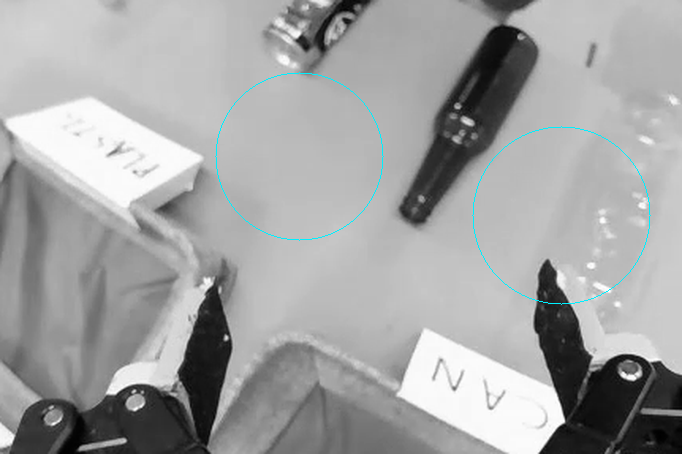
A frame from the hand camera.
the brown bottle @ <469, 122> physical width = 5.1 cm
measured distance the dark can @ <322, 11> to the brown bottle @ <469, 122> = 16.0 cm
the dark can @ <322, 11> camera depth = 49.6 cm
